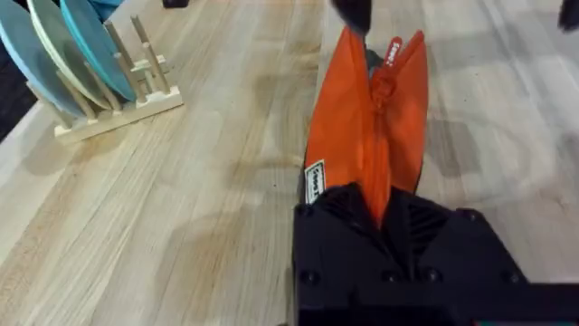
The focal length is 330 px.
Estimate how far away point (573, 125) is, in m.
0.322
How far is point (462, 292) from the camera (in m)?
0.103
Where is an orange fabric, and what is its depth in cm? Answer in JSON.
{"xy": [356, 130], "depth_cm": 20.0}
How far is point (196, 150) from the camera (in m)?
0.320
